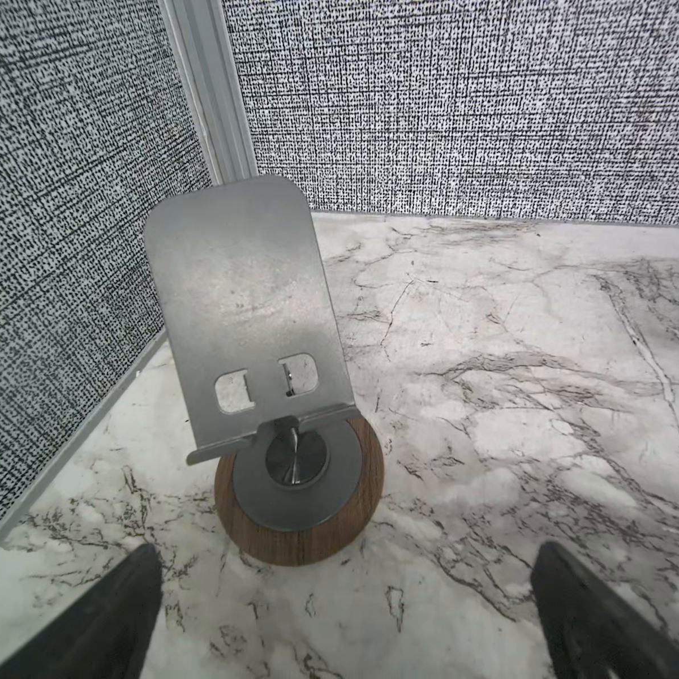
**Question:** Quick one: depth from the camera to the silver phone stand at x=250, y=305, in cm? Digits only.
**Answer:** 15.8

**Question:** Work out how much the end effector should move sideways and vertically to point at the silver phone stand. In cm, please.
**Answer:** left 3.7, up 3.2

